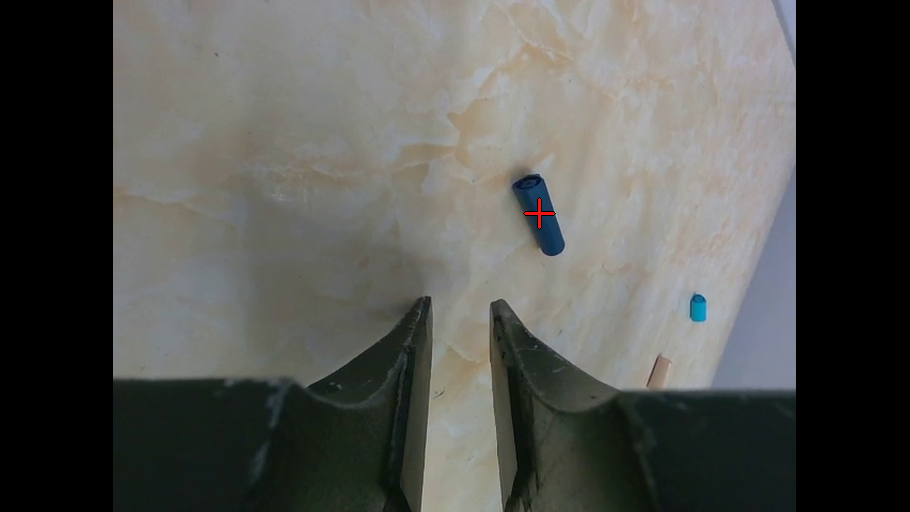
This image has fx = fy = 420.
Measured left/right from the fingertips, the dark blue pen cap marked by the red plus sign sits 31mm right.
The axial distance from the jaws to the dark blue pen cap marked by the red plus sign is 42mm.
